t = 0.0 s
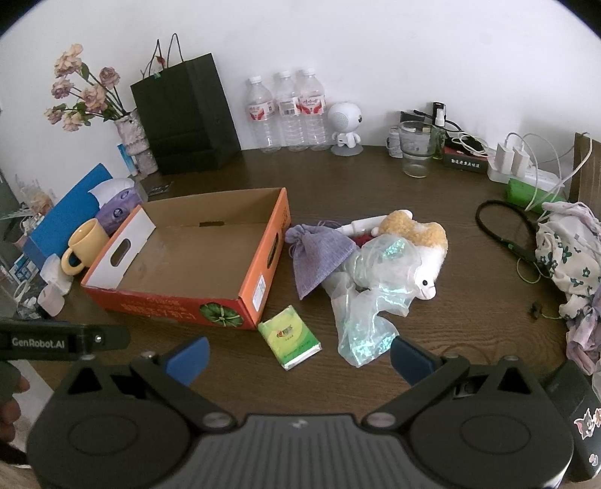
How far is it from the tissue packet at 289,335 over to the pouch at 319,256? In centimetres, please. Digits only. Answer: 10.6
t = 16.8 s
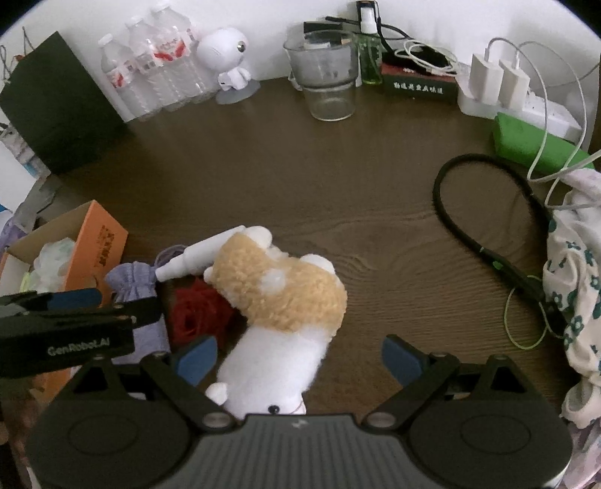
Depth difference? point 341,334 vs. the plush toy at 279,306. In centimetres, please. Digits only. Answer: 4.2
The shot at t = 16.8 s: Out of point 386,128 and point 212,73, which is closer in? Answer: point 386,128
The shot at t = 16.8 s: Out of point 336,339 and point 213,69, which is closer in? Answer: point 336,339
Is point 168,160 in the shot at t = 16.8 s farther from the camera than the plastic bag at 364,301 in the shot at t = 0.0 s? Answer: Yes.
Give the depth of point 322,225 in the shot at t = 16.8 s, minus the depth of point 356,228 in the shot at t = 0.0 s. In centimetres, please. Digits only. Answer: -16.9
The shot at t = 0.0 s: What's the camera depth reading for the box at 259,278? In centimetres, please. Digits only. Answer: 34.9
